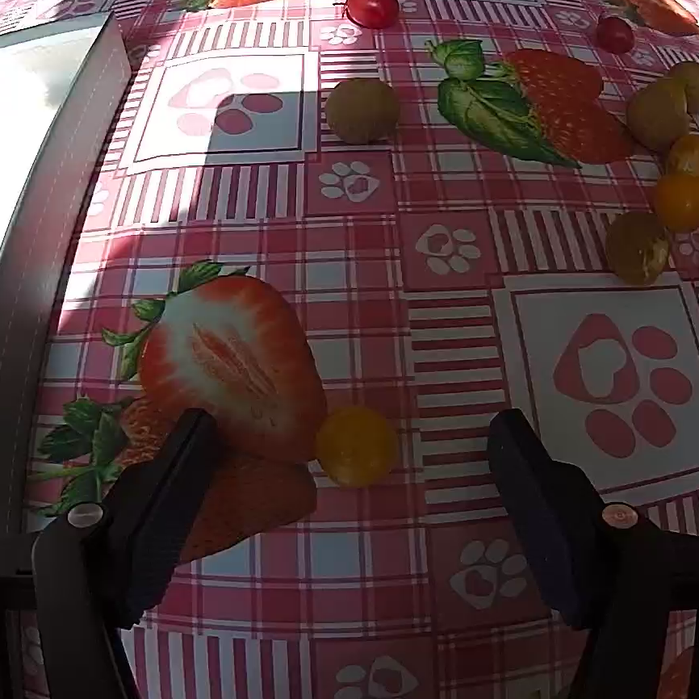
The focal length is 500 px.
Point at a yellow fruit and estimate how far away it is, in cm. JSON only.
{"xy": [680, 199], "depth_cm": 14.1}
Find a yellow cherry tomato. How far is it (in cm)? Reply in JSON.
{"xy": [357, 447], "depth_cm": 10.8}
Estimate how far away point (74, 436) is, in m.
0.119
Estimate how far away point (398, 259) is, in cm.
14.7
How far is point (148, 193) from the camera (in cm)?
16.0
